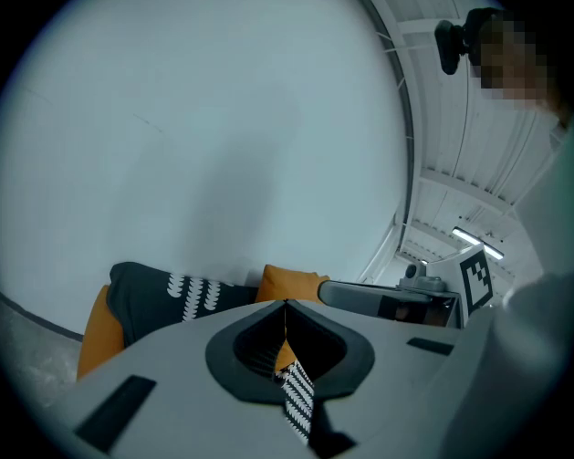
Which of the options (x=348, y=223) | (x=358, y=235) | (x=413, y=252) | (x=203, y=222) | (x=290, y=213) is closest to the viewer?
(x=203, y=222)

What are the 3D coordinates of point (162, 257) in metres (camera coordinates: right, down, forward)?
(-0.376, 0.086, 0.331)

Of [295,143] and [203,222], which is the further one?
[295,143]

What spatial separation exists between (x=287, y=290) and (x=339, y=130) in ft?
2.443

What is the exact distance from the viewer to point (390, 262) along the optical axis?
14.540 ft

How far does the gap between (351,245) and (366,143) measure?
0.803 meters

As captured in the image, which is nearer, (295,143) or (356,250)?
(295,143)

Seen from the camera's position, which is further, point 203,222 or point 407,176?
point 407,176

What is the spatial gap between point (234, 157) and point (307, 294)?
1.950ft

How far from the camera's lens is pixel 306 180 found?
559 millimetres

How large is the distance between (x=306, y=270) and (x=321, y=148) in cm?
68.4

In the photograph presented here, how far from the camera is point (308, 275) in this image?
2.153 ft

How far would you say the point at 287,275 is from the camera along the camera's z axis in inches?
20.85

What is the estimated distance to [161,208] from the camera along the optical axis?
292 mm

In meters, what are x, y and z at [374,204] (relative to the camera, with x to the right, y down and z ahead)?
(0.805, -0.227, 1.136)

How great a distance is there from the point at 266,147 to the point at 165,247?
0.441 metres

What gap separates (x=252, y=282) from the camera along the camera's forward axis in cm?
59.8

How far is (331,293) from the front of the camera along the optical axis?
0.121m

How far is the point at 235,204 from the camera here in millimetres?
427

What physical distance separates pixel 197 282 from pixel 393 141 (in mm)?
1730

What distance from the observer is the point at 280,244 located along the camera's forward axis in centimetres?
61.6

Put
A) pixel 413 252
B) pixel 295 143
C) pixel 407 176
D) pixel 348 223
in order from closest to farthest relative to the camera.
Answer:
pixel 295 143, pixel 348 223, pixel 407 176, pixel 413 252

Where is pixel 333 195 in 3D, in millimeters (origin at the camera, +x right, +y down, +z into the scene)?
(252, -183, 715)
